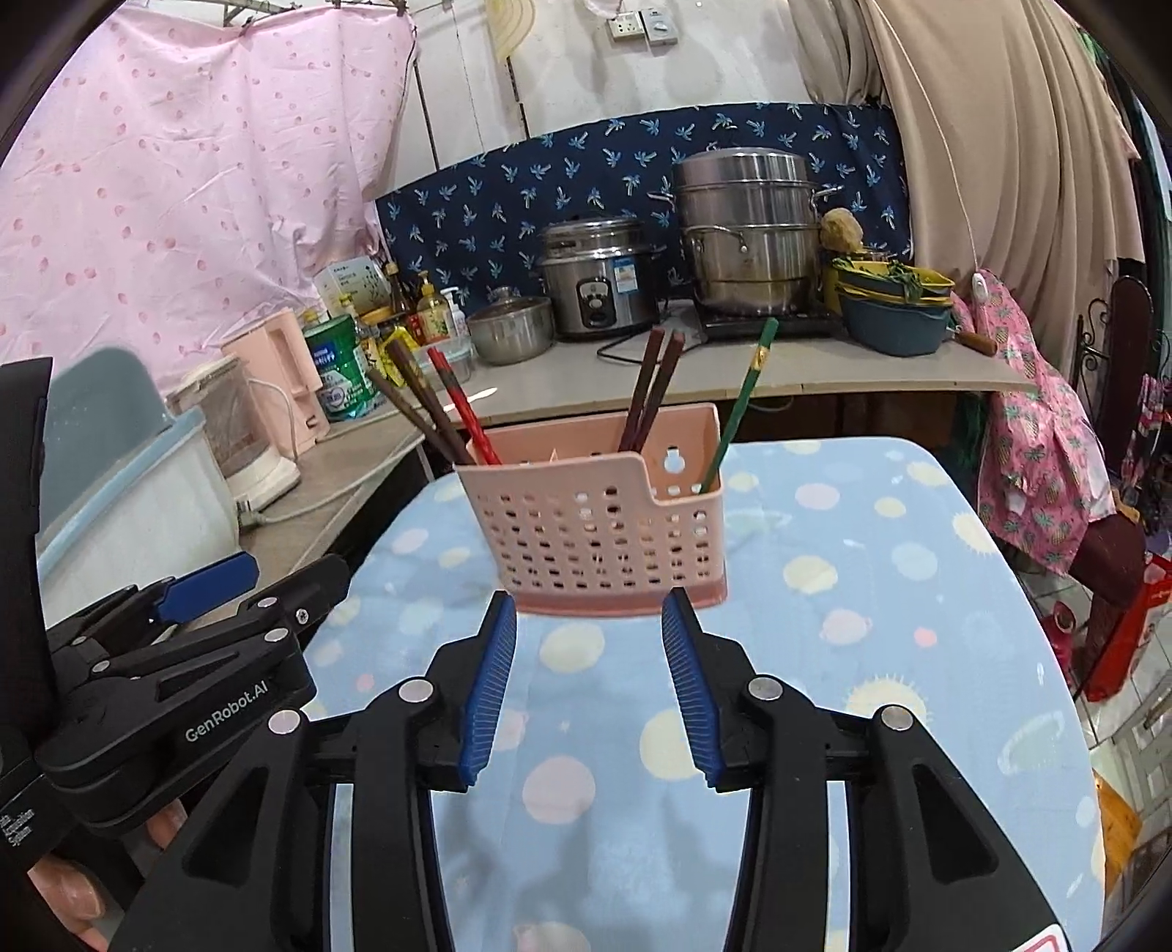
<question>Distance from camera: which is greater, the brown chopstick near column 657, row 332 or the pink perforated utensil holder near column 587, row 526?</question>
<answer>the pink perforated utensil holder</answer>
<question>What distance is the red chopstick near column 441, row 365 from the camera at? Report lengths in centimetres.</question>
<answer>33.7 cm</answer>
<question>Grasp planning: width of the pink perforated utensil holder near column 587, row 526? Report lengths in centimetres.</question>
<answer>17.9 cm</answer>
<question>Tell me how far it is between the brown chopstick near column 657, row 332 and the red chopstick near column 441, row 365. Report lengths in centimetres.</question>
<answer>18.5 cm</answer>
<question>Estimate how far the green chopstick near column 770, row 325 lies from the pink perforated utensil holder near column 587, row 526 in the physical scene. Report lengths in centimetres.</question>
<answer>19.2 cm</answer>
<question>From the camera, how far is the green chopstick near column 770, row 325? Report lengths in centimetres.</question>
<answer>28.1 cm</answer>
